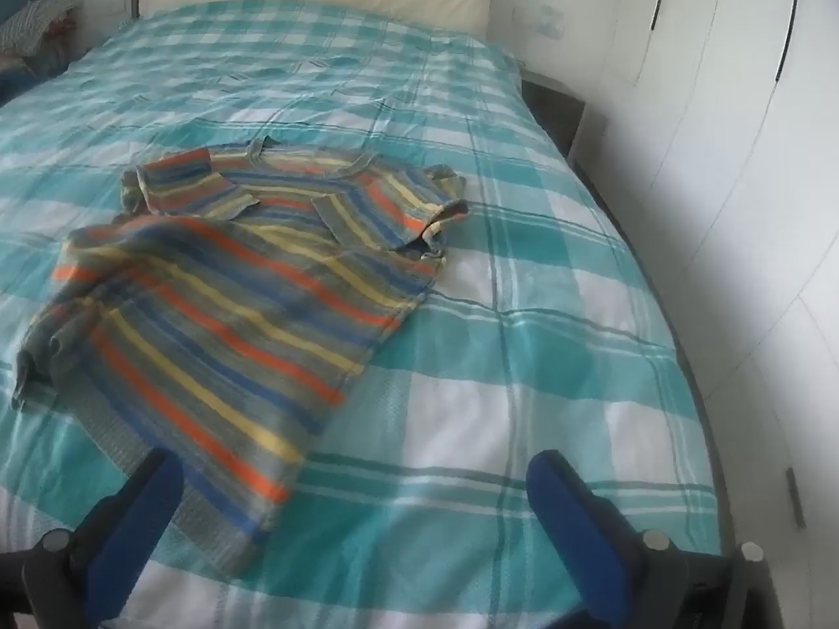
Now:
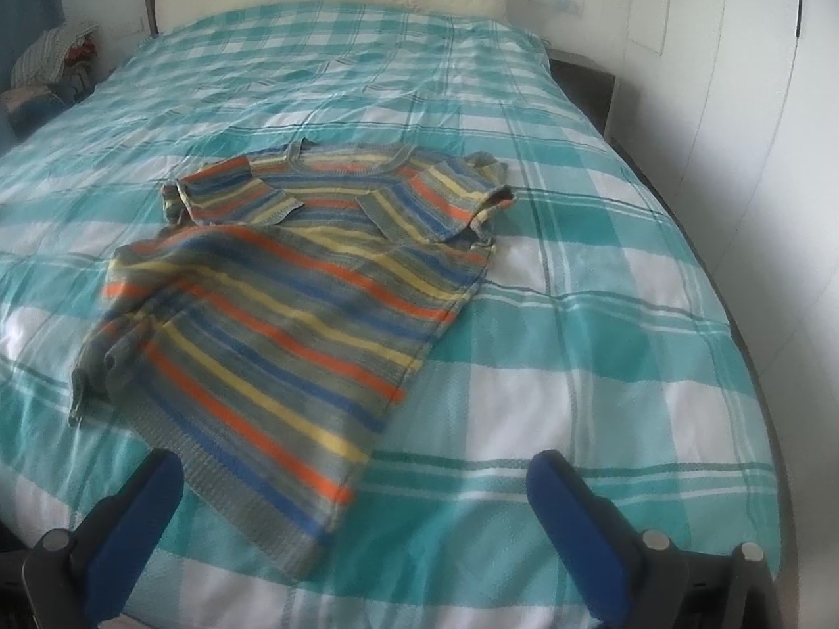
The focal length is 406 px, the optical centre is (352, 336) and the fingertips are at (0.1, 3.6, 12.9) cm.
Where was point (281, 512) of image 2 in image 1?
[216, 508]
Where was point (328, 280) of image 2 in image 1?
[277, 279]
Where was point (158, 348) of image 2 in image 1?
[104, 335]
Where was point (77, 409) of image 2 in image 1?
[20, 391]
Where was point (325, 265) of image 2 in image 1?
[275, 264]
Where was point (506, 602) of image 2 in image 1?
[440, 608]
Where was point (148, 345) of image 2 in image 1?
[94, 331]
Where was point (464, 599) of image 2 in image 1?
[397, 604]
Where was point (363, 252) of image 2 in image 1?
[313, 254]
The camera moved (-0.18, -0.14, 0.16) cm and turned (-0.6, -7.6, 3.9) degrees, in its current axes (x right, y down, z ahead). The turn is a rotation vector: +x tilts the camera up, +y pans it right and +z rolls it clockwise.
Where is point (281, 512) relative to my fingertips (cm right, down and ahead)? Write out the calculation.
Same point in image 1: (216, 508)
Lens distortion: too large to triangulate
Depth ≈ 22.7 cm
Right of the camera ≈ -4.3 cm
Down from the camera ≈ 10.7 cm
Offset = (right, down, depth) - fingertips = (-4.3, 10.7, 22.7) - (0.1, 3.6, 12.9) = (-4.4, 7.1, 9.8) cm
Between the fingers? no
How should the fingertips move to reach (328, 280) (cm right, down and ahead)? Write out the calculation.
Same point in image 1: (277, 279)
Lens distortion: small
With the camera's turn undone = (277, 279) rotated by (0.6, 7.6, -3.9) degrees = (328, 279)
Parallax in y = 279 - 280 = -1 px, too small to triangulate
Depth ≈ 33.4 cm
Right of the camera = (x - centre x) × depth / focal length = (328 - 352) × 33.4 / 406 = -2.0 cm
Down from the camera = (y - centre y) × depth / focal length = (280 - 336) × 33.4 / 406 = -4.6 cm
Offset = (right, down, depth) - fingertips = (-2.0, -4.6, 33.4) - (0.1, 3.6, 12.9) = (-2.1, -8.2, 20.5) cm
Between the fingers? no
